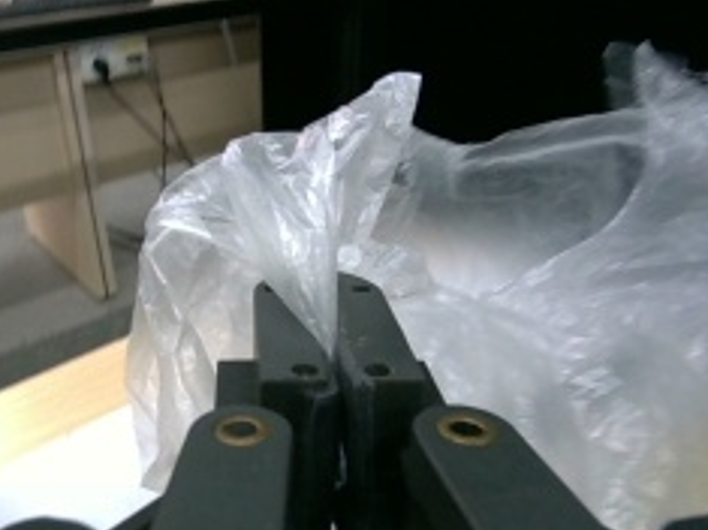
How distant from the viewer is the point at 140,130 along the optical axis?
5.361 ft

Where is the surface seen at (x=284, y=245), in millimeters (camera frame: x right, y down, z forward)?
(-13, -4, 123)

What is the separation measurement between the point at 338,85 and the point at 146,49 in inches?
19.47

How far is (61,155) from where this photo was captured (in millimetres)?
1530

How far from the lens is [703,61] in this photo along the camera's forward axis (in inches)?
40.27

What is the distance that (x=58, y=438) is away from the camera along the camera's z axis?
1.280ft

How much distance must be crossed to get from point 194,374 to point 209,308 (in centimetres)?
1.7

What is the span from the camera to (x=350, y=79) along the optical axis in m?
1.412

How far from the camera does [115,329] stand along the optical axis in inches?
65.56

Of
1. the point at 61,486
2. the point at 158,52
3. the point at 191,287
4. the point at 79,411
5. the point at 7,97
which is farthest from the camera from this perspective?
the point at 158,52

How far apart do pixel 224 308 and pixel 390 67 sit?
1.337 metres

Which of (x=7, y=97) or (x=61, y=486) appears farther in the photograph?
(x=7, y=97)

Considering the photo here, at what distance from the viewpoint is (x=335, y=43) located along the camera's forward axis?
55.70 inches

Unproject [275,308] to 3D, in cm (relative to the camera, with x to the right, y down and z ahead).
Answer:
(-1.3, 0.7, 10.8)

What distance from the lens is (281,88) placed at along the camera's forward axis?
142.0cm

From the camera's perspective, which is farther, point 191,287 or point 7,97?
point 7,97

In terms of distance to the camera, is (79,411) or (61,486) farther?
(79,411)

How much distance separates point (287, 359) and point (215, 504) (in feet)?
0.099

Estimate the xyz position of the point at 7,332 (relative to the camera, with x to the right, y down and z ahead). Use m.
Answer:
(-0.923, 0.181, 1.629)

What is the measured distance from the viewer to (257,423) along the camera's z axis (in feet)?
0.241

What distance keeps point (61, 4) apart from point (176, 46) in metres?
0.289

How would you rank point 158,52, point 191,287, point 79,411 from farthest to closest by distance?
point 158,52 > point 79,411 > point 191,287

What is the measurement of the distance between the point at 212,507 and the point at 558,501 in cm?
3.2
